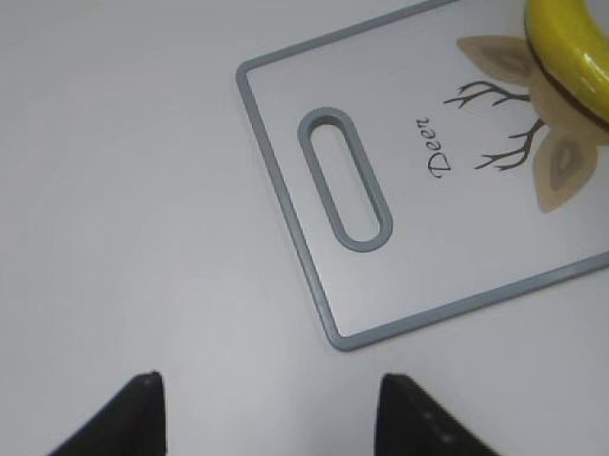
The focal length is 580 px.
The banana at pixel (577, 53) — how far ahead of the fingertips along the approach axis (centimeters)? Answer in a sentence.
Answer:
Looking down the gripper's axis, the fingertips are behind the banana at pixel (577, 53) by 29.9 cm.
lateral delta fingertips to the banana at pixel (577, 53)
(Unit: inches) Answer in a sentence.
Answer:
The side offset from the fingertips to the banana at pixel (577, 53) works out to 7.9 in right.
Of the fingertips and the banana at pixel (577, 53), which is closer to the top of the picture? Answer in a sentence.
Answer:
The banana at pixel (577, 53) is nearer the top of the picture than the fingertips.
